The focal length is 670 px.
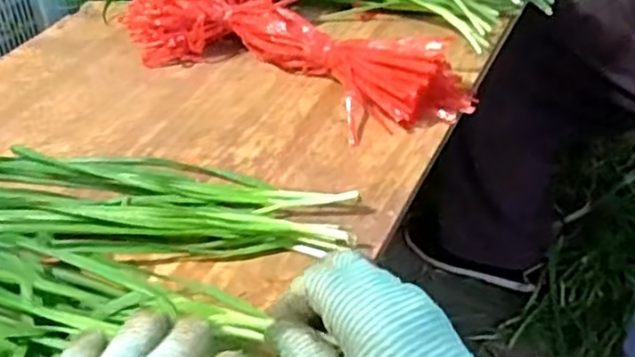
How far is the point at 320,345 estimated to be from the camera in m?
0.312

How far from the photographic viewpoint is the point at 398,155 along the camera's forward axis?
1.729 ft

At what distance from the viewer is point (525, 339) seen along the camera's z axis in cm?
108.6

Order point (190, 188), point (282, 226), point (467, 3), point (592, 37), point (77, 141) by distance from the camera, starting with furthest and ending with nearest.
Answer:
1. point (592, 37)
2. point (467, 3)
3. point (77, 141)
4. point (190, 188)
5. point (282, 226)

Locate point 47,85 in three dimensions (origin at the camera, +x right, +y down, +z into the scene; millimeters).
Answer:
(-257, -89, 626)

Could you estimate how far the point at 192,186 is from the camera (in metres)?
0.491

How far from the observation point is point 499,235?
3.681 ft

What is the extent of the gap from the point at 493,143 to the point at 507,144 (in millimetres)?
21

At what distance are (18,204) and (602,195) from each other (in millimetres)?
964

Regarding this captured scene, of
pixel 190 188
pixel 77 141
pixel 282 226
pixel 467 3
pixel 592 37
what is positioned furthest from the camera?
pixel 592 37

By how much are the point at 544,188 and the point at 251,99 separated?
0.665 meters

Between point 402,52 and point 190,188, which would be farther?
point 402,52

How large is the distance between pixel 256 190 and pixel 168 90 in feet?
0.580

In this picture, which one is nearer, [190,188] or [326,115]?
[190,188]

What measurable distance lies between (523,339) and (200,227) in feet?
2.600

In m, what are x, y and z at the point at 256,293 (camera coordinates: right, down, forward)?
(-0.039, 0.072, 0.420)

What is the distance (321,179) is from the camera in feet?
1.656

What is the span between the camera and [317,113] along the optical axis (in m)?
0.574

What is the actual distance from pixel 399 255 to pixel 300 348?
0.933 m

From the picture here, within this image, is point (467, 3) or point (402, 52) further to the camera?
point (467, 3)

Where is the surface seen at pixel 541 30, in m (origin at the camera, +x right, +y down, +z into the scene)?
(0.335, -0.222, 1.033)

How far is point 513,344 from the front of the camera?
1088mm

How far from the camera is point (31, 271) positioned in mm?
402
